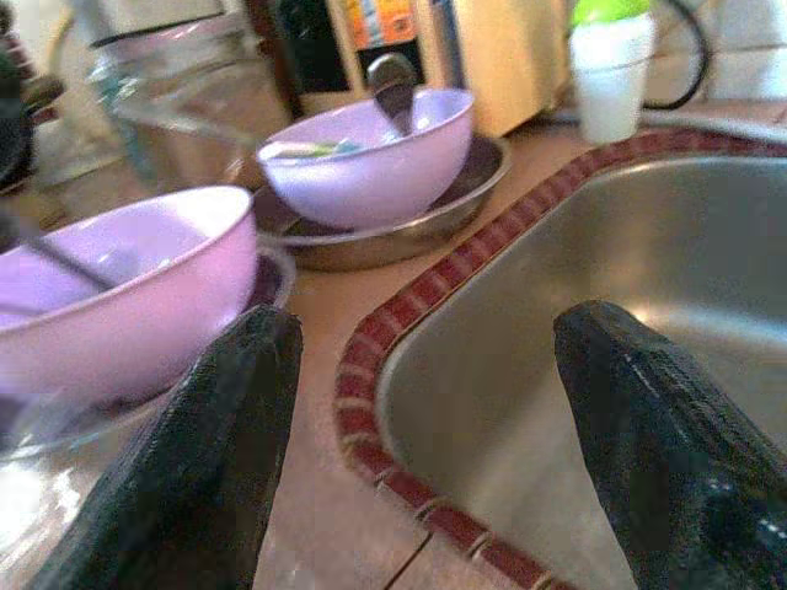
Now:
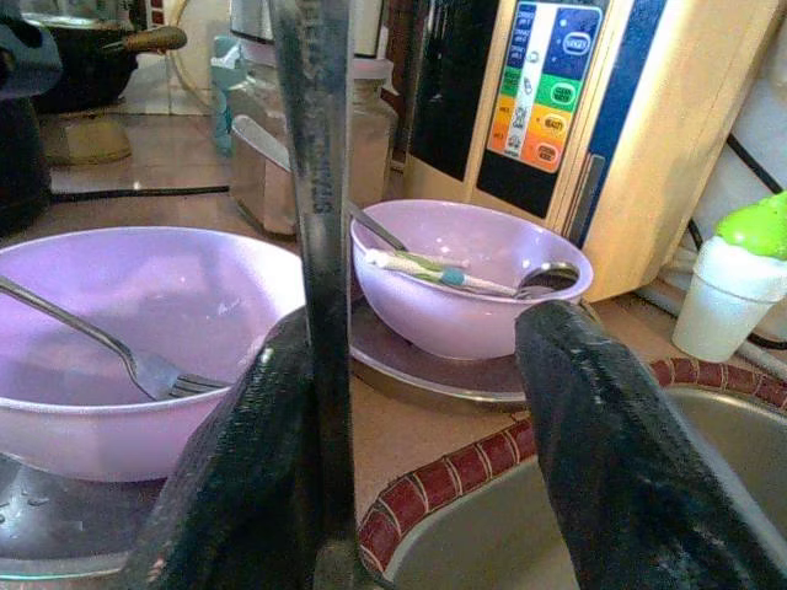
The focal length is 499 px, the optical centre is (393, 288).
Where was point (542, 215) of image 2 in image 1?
[423, 81]
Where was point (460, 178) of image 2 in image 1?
[346, 89]
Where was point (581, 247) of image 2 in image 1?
[465, 91]
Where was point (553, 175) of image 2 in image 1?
[415, 40]
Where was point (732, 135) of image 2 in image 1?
out of view
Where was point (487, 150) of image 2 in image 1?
[357, 52]
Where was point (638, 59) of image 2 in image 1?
out of view
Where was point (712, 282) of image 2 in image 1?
[587, 67]
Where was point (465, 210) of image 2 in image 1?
[357, 109]
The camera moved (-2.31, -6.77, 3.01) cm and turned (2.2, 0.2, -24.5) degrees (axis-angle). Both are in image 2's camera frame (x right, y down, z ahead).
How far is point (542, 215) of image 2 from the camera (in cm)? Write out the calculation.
In image 1: (423, 81)
Lens distortion: small
Without the rotation = (423, 81) rotated by (-2.2, -0.2, 24.5) degrees = (499, 133)
Disparity in y = 133 - 215 = -82 px
Pixels from centre = 133 - 288 = -155 px
Depth = (focal length * move down - pixels from centre * move ahead) / disparity = (499 * (-6.77) - (-155) * 3.01) / (-82) = (-3378.23 - (-466.55)) / (-82) = -2911.68 / (-82) = 35.5 cm
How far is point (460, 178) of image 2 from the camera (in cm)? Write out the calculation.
In image 1: (346, 89)
Lens distortion: small
Without the rotation = (346, 89) rotated by (-2.2, -0.2, 24.5) degrees = (427, 108)
Disparity in y = 108 - 178 = -70 px
Pixels from centre = 108 - 288 = -180 px
Depth = (focal length * move down - pixels from centre * move ahead) / disparity = (499 * (-6.77) - (-180) * 3.01) / (-70) = (-3378.23 - (-541.8)) / (-70) = -2836.43 / (-70) = 40.5 cm
